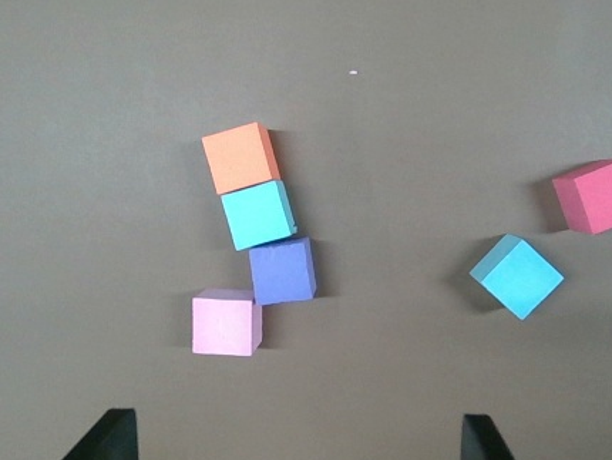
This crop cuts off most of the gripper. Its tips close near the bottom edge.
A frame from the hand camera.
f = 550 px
[INFO] gripper-frame in-plane TCP move to the orange block seen at 239,153: left 0.086 meters, up 0.109 meters
[INFO] the pink block seen at 227,314 lateral position vs fingertips: left 0.103 meters
[INFO] gripper advance to level with the orange block seen at 239,153: 0.406 meters
[INFO] depth reading for the pink block seen at 227,314: 0.577 meters
